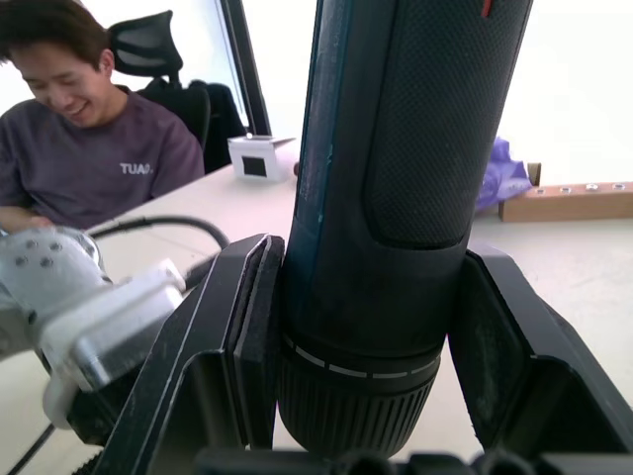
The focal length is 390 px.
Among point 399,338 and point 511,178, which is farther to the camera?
point 511,178

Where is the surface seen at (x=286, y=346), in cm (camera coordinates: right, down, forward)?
(-0.6, 2.4, 8.3)

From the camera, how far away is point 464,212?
70mm

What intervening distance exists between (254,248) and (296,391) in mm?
33

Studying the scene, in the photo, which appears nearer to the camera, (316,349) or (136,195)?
(316,349)

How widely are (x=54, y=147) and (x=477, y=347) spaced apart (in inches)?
42.42

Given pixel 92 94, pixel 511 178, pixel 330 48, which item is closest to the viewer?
pixel 330 48

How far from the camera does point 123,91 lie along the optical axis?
3.058 feet

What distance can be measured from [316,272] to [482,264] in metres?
0.033

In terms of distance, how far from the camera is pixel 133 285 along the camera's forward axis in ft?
0.483

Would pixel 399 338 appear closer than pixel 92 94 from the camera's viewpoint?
Yes

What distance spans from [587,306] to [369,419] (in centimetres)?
32.1

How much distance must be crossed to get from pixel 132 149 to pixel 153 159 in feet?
0.176

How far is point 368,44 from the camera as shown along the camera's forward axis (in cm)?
6.0

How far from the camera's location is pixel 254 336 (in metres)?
0.061

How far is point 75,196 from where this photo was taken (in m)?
0.937

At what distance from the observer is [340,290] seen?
0.073m

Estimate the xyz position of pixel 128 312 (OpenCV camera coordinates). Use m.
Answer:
(-0.067, 0.027, 0.138)

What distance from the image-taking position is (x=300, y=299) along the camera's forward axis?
78 mm

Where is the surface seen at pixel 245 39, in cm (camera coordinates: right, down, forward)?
(-20.8, -57.8, 113.3)

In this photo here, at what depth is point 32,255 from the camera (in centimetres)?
18.9

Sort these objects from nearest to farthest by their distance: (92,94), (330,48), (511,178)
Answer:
(330,48) < (511,178) < (92,94)
